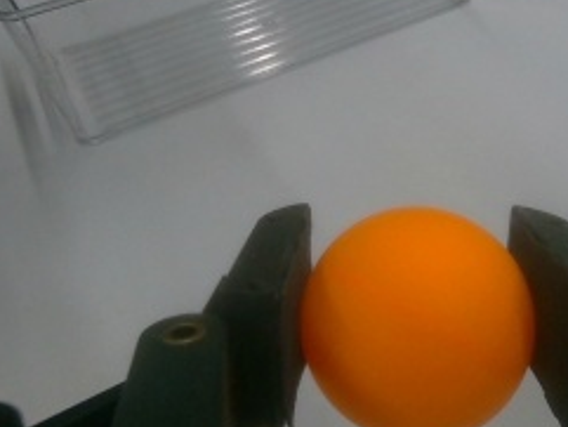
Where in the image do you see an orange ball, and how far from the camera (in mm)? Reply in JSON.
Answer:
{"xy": [418, 322], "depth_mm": 66}

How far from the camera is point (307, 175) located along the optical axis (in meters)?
0.245

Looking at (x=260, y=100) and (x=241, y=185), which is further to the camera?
(x=260, y=100)

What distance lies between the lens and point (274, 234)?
0.292 ft

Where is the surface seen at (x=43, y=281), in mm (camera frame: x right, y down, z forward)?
(-98, 28, 229)

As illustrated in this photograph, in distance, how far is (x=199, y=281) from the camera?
21.7cm

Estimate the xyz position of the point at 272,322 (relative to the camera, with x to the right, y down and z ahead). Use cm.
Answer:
(-0.1, 1.5, 7.1)

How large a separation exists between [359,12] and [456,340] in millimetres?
261

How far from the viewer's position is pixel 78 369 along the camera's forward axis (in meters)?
0.202

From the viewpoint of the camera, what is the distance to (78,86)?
30.4 cm

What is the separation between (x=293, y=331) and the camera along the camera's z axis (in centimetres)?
7.7

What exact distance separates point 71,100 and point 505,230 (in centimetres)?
23.5

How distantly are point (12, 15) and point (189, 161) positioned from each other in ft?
0.298

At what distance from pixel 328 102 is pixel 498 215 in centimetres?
11.0

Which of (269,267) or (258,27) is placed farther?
(258,27)

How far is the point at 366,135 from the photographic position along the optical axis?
25.6cm

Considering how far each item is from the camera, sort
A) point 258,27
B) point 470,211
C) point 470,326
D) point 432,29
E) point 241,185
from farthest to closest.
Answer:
point 432,29 → point 258,27 → point 241,185 → point 470,211 → point 470,326

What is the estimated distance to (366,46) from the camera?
302 millimetres
